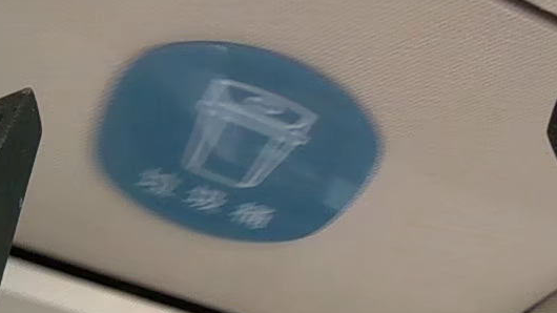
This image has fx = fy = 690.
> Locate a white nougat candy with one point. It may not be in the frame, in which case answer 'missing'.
missing
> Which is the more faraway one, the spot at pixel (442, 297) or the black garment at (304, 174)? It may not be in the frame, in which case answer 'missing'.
missing
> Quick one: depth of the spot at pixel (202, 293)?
Close to 0.280 metres.
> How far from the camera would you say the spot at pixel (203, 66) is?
That's 0.203 metres.
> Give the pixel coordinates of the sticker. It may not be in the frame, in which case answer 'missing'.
(240, 139)
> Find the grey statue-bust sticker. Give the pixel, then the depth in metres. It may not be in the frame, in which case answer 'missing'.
missing
